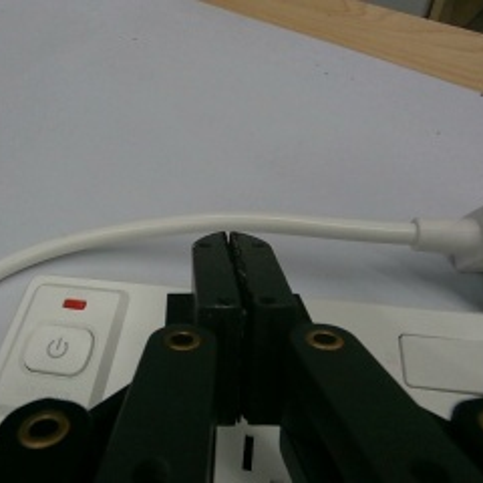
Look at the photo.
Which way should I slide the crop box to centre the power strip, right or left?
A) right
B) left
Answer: A
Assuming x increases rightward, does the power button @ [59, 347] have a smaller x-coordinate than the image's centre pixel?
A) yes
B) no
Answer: A
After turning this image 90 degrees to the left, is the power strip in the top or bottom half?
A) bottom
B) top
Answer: B
